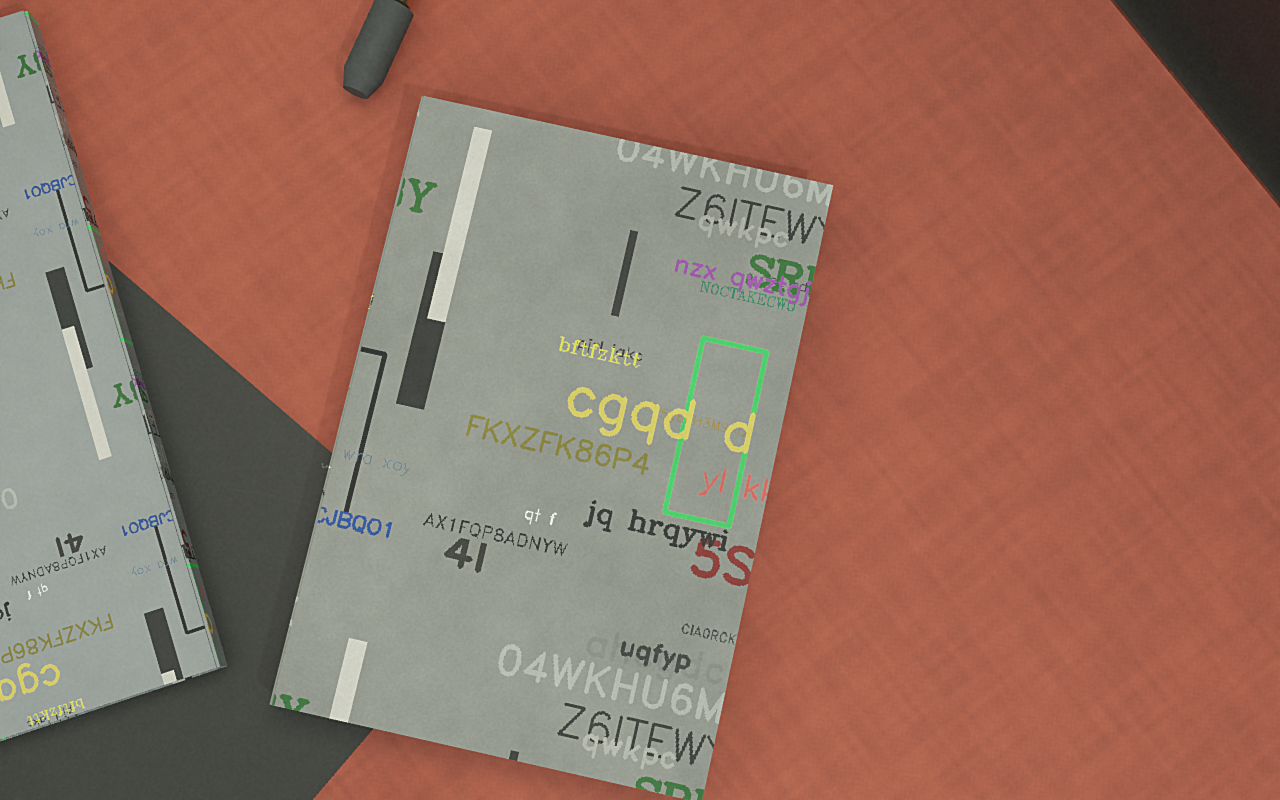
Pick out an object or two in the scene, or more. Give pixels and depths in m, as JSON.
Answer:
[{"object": "book", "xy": [556, 449], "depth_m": 0.571}]

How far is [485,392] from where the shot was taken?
22.58 inches

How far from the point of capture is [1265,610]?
0.58m

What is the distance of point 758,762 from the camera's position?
1.886 feet

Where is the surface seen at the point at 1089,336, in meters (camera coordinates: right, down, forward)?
(0.158, -0.022, 0.596)

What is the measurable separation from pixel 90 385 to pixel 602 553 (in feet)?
0.60

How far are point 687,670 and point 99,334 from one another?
23.1 centimetres

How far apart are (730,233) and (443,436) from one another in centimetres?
12.0

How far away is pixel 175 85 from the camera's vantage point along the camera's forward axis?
607mm

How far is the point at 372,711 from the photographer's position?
55.8cm

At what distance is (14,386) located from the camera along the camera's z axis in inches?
22.77

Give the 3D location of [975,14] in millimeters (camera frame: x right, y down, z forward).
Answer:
(121, -139, 613)

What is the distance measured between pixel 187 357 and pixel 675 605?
0.627ft

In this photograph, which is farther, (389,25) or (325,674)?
(389,25)

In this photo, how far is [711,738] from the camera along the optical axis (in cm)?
55.8

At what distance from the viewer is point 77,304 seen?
1.911ft
